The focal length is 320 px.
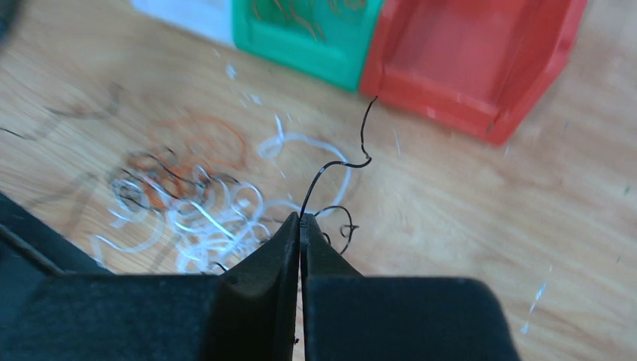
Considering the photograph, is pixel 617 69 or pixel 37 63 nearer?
pixel 617 69

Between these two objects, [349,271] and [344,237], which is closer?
[349,271]

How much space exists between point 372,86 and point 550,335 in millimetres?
235

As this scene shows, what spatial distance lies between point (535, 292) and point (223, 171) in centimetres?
28.2

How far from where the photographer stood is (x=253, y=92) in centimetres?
31.4

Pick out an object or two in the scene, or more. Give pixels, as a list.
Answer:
- thin black wire (331, 163)

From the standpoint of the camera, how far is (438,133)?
281 mm

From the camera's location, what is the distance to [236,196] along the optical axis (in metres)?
0.299

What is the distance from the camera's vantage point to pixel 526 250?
25.5 centimetres

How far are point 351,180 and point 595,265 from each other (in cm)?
20.0

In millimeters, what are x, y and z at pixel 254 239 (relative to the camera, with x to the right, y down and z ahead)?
(-55, 54, 290)

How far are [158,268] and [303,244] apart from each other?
25.2cm

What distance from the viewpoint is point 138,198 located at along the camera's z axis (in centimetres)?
31.4

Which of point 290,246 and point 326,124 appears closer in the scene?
point 290,246

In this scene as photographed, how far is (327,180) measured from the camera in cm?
28.9

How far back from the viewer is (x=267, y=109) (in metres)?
0.309

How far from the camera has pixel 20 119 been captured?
35.2 centimetres

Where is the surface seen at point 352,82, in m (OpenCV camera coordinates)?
(0.030, -0.078, 0.263)
